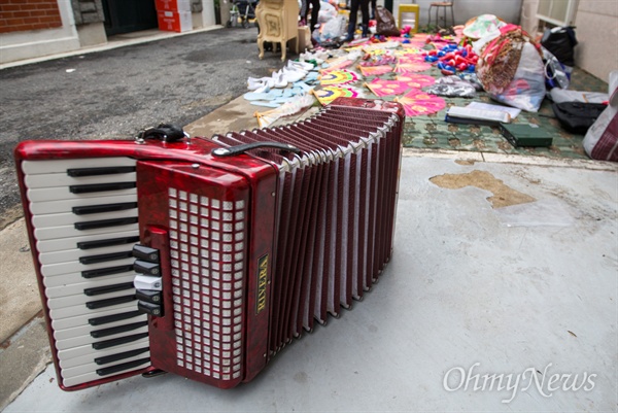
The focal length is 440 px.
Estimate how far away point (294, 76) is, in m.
5.742
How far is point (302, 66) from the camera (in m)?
6.211
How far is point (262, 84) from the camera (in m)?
5.502
